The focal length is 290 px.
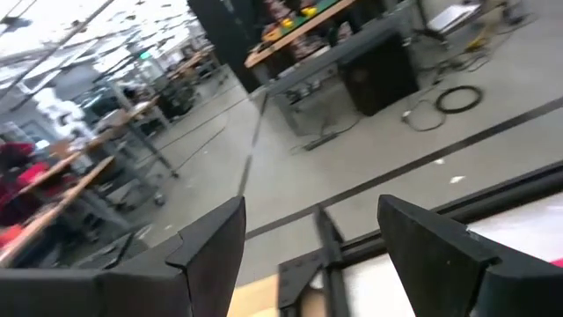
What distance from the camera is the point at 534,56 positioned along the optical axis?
1.796m

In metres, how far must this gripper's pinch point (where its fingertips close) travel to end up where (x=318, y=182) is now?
1.883

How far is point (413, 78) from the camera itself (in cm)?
214.0

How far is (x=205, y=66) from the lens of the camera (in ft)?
17.224

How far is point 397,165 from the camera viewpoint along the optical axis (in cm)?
168.6

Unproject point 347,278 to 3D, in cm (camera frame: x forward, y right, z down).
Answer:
(32.2, 7.3, 13.2)

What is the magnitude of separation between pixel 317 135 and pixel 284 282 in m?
2.219

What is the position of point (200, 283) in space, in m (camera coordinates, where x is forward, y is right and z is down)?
(0.069, -0.020, 0.030)

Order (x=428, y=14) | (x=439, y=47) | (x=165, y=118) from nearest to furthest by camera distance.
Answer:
1. (x=439, y=47)
2. (x=428, y=14)
3. (x=165, y=118)

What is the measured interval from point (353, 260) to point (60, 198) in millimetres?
3197

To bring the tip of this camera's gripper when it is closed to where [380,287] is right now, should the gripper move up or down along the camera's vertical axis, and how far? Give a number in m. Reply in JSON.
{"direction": "down", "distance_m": 0.111}

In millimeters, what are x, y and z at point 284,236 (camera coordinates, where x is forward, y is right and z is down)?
(1745, 5, 457)

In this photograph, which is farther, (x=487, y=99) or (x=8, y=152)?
(x=8, y=152)

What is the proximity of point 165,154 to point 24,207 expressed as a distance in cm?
195.4

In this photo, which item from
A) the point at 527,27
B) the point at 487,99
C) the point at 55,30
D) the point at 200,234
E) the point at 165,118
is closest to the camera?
the point at 200,234

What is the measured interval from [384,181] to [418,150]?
0.295 meters

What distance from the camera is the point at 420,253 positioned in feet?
0.256

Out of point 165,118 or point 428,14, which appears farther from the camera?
point 165,118

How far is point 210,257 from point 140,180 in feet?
11.687

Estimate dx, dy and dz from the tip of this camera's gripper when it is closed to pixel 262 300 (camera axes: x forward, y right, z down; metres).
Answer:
(0.245, -0.037, 0.155)

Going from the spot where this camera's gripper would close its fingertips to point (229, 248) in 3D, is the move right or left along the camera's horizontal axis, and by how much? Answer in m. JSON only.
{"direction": "left", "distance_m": 0.027}

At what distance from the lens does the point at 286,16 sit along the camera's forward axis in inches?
96.59

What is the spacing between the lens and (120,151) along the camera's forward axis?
3.214 metres

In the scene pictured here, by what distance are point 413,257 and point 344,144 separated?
213.0cm

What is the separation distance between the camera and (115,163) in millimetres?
3031

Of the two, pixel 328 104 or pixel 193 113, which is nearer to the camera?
pixel 328 104

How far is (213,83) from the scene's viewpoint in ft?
18.022
